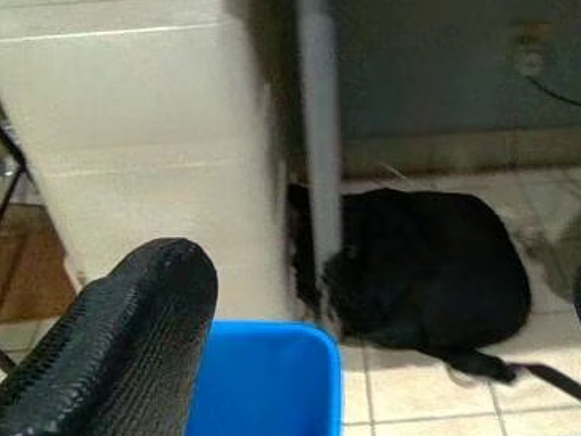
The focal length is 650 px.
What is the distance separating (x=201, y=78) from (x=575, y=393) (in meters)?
0.679

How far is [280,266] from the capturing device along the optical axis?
93.3cm

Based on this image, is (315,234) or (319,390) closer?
(319,390)

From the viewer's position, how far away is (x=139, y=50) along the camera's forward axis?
71.1cm

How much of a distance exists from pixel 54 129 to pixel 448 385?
0.635 meters

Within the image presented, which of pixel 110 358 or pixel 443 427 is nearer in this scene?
pixel 110 358

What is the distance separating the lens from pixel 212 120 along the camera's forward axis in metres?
0.762

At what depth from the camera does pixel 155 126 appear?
76.7 cm

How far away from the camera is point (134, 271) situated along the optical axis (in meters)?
0.084

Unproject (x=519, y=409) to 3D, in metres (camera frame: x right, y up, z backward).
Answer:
(0.330, -0.277, -0.899)

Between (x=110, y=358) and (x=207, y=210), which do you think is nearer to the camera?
(x=110, y=358)

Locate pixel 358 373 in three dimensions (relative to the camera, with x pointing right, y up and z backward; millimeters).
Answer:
(105, -237, -982)

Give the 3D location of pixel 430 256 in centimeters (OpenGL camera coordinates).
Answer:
(21.3, -5.9, -96.9)

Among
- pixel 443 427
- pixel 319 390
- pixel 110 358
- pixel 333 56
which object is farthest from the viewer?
pixel 443 427

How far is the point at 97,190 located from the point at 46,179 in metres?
0.059

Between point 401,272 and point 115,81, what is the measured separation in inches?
18.80

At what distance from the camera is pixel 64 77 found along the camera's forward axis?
73.4 centimetres

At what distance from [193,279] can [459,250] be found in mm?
923

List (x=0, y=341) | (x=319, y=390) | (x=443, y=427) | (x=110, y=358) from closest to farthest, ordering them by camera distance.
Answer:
1. (x=110, y=358)
2. (x=319, y=390)
3. (x=443, y=427)
4. (x=0, y=341)

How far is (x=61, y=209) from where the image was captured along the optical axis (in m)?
0.850

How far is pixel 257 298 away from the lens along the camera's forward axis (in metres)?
0.950

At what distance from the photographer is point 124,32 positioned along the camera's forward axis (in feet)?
2.296

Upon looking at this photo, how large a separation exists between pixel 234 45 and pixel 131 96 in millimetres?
130
